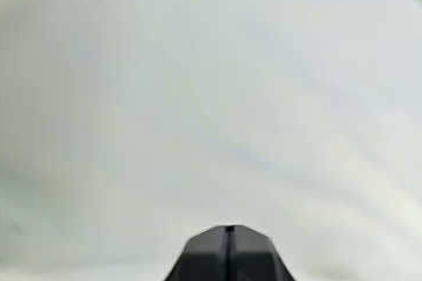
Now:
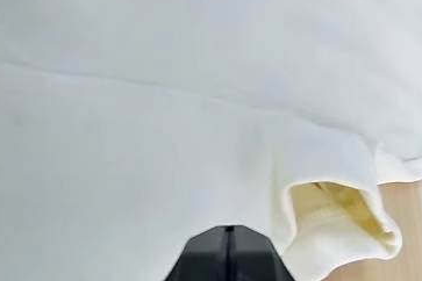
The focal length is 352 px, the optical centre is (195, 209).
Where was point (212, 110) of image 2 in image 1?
hidden
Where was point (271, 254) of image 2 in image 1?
on the gripper
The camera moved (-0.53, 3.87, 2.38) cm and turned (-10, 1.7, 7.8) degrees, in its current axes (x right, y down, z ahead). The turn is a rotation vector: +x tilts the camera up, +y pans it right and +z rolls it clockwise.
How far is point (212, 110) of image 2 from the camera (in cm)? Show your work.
Match in image 1: hidden, so can't triangulate
Estimated depth ≈ 14.6 cm
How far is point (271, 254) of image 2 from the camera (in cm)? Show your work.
Match in image 1: it moves with the camera, so can't triangulate
Estimated depth ≈ 7.3 cm
